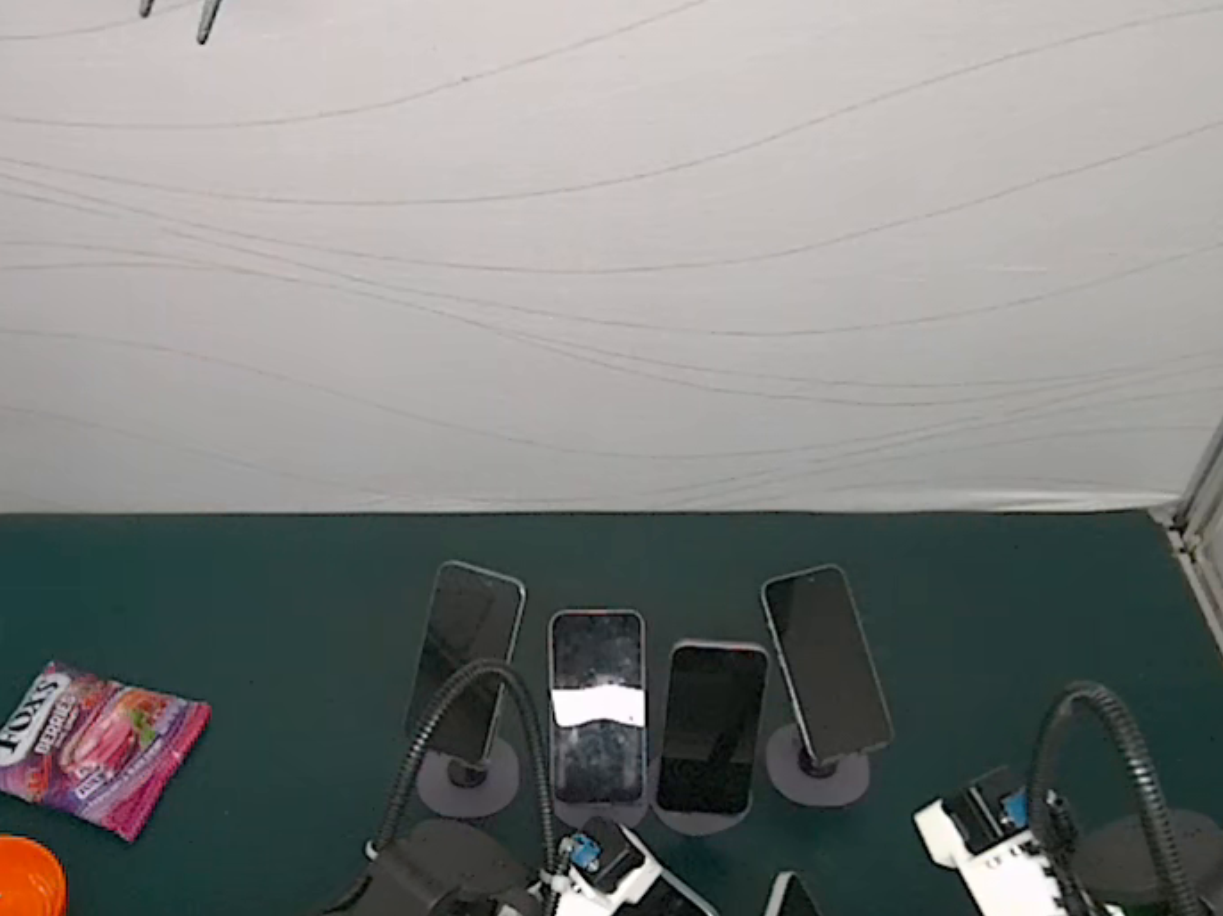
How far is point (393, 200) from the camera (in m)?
0.995
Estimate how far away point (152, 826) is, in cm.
102.0
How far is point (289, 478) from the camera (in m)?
1.230
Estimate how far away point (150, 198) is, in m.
1.009
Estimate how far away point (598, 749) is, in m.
0.989
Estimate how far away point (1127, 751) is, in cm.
48.0
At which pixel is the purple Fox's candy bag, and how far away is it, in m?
(86, 749), 1.043 m
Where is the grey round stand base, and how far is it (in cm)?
(446, 783), 105.5 cm
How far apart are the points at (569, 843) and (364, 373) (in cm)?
60.6
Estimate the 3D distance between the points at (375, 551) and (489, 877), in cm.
62.4
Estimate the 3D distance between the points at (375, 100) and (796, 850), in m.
0.665
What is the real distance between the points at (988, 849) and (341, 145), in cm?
69.3
